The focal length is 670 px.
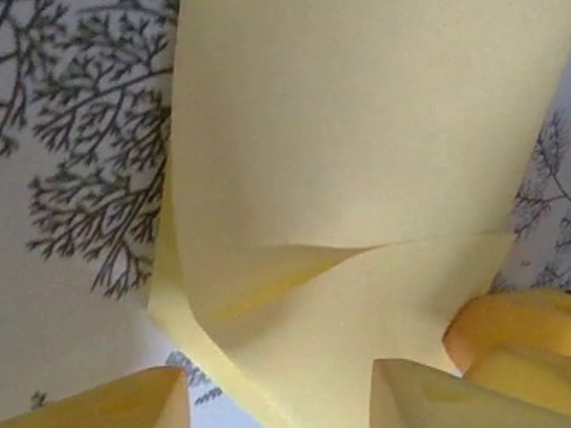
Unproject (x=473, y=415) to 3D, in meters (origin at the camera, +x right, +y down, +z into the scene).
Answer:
(0.021, 0.022, 0.077)

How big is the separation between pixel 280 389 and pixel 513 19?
82mm

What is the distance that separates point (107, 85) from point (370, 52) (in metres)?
0.045

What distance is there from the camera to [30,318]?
0.278 feet

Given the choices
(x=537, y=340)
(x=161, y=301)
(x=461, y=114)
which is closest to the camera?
(x=161, y=301)

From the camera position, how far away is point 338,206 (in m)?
0.116

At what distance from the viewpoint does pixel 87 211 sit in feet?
0.274

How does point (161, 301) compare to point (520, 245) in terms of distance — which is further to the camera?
point (520, 245)

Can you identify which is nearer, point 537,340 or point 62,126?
point 62,126

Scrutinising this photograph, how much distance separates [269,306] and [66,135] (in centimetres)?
4.9

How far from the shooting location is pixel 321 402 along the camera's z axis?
0.132 meters

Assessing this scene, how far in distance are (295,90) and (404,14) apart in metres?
0.024

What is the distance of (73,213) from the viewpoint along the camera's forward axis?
8.2 cm

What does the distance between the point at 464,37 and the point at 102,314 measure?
0.255 ft

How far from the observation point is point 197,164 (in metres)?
0.092

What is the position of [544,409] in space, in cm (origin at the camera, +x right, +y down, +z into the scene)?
(2.9, 2.2, 7.7)

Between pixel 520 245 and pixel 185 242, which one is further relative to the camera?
pixel 520 245

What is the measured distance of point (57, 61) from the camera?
7.3 cm

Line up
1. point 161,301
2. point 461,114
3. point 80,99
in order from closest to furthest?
point 80,99 < point 161,301 < point 461,114

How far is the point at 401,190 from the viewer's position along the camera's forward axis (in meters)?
0.126

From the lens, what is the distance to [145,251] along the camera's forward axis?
93 millimetres

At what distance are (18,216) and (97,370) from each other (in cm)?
2.8

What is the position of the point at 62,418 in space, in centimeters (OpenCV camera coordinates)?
(-2.5, 2.3, 7.7)
